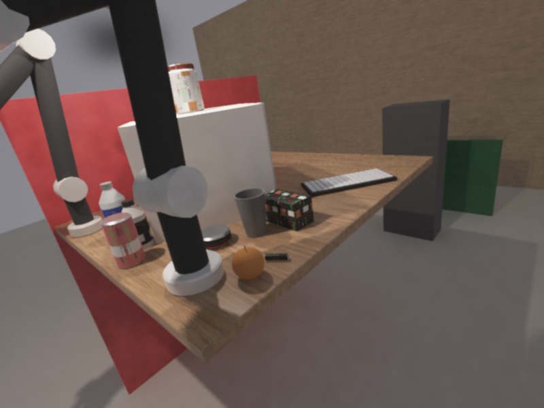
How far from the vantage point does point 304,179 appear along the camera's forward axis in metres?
1.143

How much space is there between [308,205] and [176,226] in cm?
35.2

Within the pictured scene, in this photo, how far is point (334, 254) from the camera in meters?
2.217

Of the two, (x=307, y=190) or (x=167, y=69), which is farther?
(x=307, y=190)

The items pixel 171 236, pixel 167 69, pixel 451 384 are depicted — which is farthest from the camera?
pixel 451 384

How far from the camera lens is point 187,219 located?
536 millimetres

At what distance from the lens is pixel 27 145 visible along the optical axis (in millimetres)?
972

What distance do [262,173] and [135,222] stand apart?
1.184 feet

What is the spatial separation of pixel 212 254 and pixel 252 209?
0.490 feet

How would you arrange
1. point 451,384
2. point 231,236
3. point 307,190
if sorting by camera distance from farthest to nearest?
point 451,384
point 307,190
point 231,236

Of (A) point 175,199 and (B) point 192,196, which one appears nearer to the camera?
(A) point 175,199

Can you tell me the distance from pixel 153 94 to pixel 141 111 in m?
0.034

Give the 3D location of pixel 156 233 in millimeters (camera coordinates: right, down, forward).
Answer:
(-313, 80, 790)

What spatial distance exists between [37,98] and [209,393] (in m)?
1.311

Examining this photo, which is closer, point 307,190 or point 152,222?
point 152,222

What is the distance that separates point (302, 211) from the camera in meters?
0.742

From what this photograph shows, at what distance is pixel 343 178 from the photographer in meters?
1.034

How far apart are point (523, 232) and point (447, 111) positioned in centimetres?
107.1

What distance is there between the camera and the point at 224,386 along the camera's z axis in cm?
133.6

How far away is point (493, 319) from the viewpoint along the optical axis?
1.457m

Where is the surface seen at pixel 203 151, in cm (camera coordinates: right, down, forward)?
(-18.0, -13.7, 76.6)

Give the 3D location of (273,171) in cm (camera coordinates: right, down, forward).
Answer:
(0.3, -9.5, 85.1)

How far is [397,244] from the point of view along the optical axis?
87.41 inches
